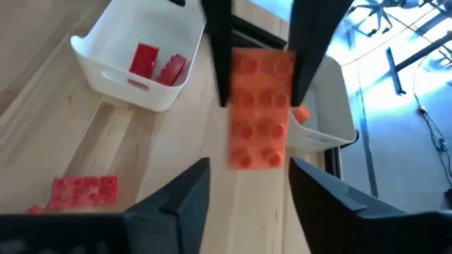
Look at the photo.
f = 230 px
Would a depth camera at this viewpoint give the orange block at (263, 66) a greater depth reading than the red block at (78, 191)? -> No.
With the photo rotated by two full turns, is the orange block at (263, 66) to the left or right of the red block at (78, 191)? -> Right.
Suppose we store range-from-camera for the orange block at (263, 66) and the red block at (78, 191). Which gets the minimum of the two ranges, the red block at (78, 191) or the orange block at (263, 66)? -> The orange block.
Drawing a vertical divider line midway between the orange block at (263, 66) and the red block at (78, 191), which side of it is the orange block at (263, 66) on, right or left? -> Right.
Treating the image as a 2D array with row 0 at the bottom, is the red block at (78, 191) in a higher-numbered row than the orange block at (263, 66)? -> No.
